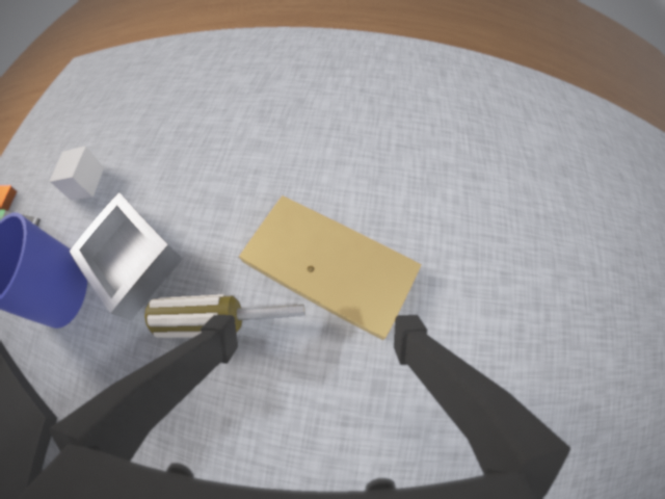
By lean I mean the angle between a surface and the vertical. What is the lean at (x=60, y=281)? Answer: 0°.
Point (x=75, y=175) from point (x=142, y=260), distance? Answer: 11.8 cm.
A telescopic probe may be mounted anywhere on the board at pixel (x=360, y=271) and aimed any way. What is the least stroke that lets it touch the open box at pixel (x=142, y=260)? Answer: 4.9 cm.
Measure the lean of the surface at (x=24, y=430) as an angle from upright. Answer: 90°.
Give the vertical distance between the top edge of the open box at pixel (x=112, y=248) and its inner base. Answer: 2.0 cm.
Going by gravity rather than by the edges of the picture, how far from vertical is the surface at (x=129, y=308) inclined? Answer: 0°.
